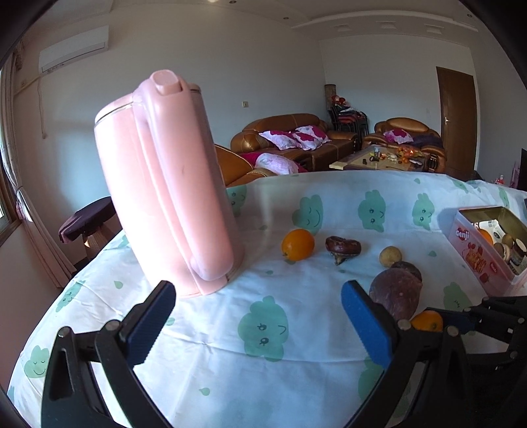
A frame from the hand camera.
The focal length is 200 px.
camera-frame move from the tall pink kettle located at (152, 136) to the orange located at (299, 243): 10.7cm to the right, 7.1cm down and 12.9cm forward
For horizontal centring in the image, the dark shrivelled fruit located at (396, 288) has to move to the left.
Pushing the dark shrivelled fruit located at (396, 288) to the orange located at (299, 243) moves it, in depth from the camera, farther
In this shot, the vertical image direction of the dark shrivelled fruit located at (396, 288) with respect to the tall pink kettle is down.
